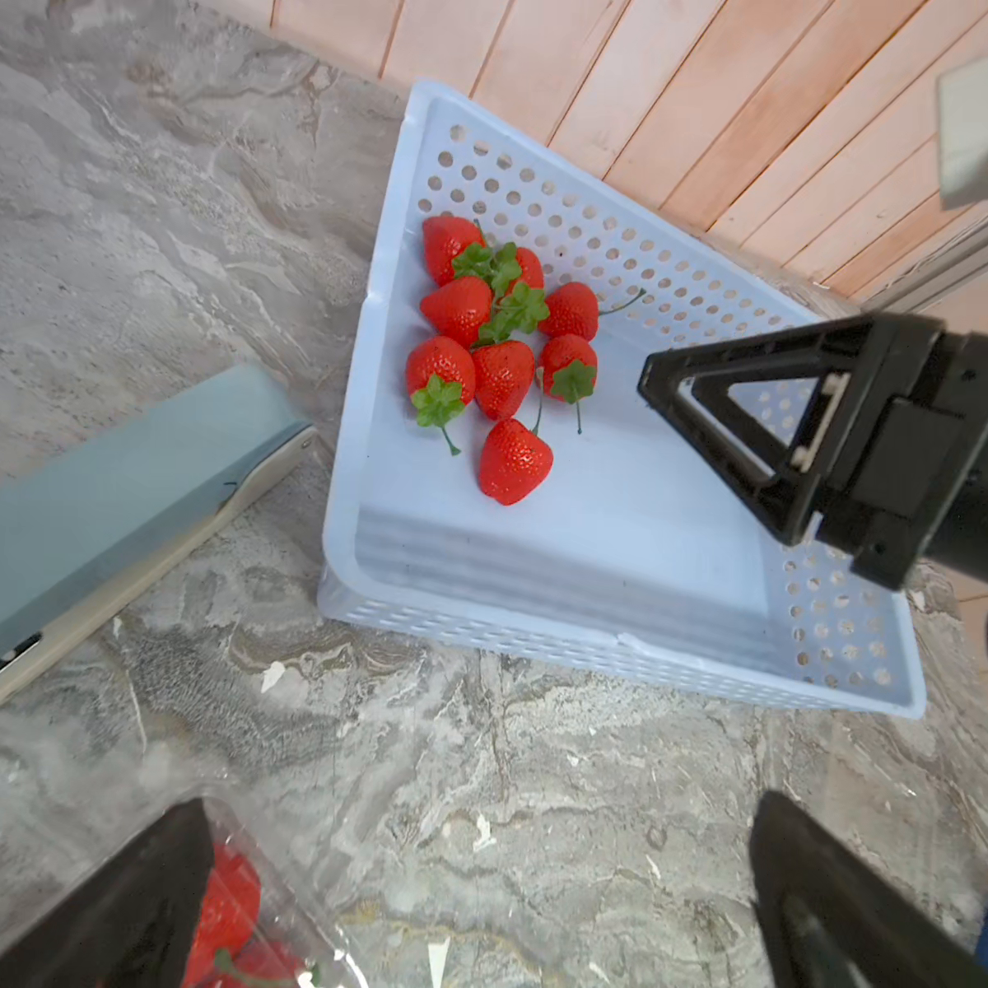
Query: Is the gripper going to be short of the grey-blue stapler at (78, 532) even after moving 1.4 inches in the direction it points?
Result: yes
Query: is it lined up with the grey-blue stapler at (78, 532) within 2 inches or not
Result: no
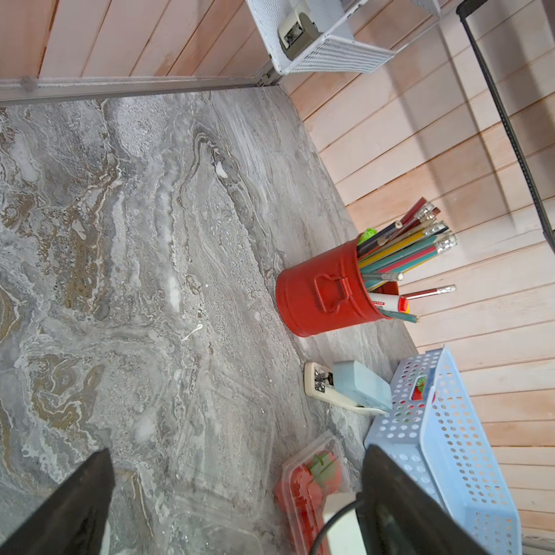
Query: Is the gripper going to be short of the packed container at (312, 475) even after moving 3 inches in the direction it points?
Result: yes
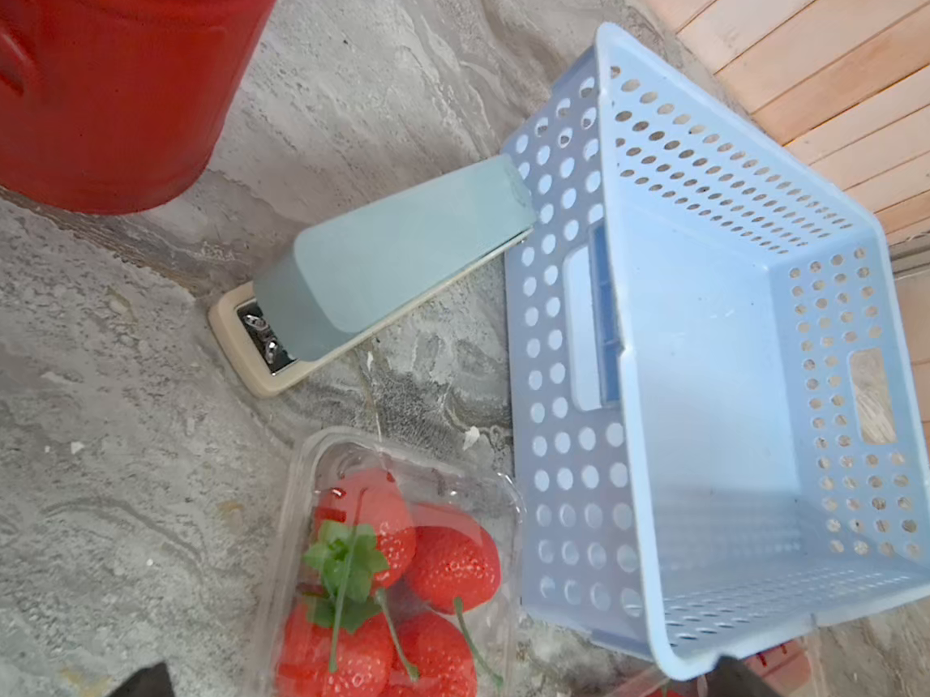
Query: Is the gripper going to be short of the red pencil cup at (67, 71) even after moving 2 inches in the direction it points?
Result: yes
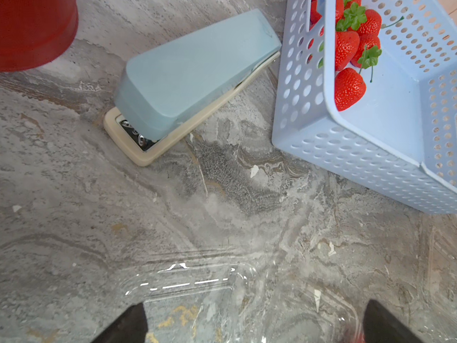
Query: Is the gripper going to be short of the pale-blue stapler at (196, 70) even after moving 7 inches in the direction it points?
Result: no
